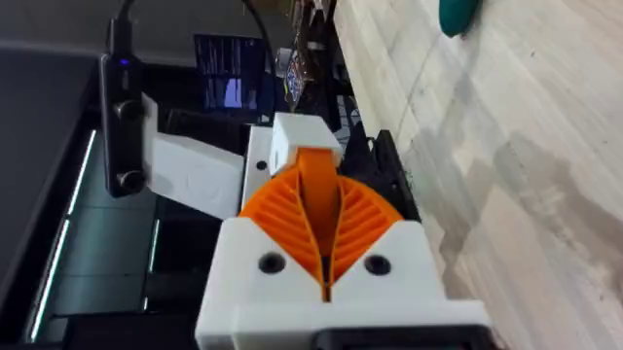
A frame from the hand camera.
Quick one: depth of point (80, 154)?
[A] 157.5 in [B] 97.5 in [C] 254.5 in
B
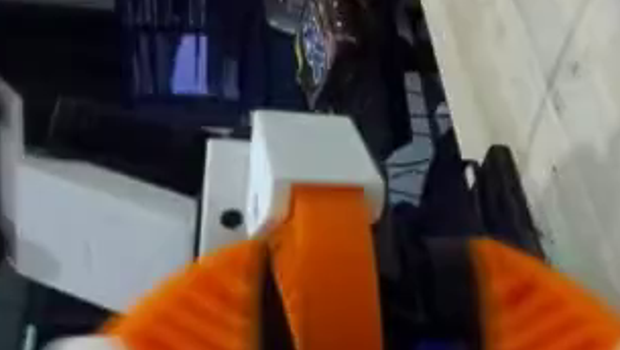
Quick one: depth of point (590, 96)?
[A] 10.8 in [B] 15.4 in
B
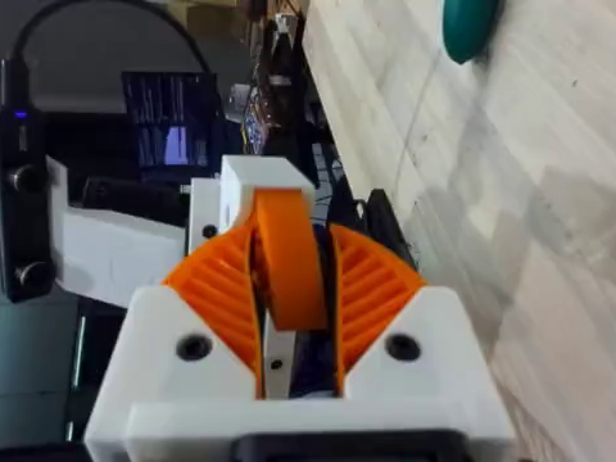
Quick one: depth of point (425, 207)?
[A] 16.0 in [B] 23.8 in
A
